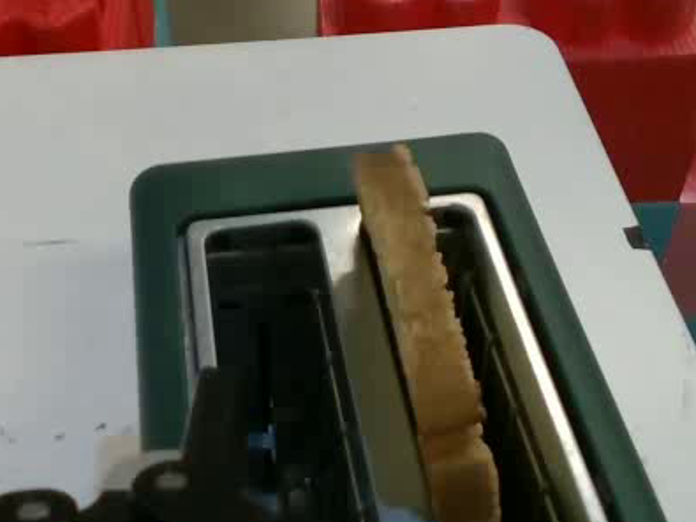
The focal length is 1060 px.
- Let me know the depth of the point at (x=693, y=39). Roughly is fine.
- about 82 cm
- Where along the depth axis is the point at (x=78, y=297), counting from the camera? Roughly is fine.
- about 51 cm
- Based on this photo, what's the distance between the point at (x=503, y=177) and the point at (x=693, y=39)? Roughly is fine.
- about 54 cm
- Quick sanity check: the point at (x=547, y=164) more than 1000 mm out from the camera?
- no
